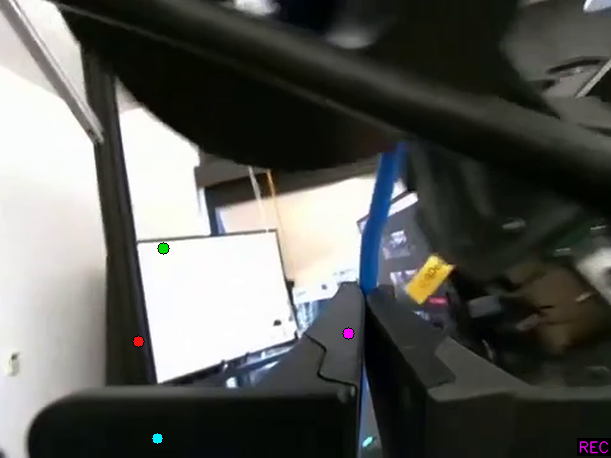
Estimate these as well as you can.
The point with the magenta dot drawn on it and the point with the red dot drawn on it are 599 mm apart.
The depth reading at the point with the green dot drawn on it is 2757 mm.
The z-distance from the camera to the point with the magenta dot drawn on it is 75 mm.
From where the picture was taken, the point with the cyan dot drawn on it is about 35 mm away.
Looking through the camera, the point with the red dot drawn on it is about 600 mm away.
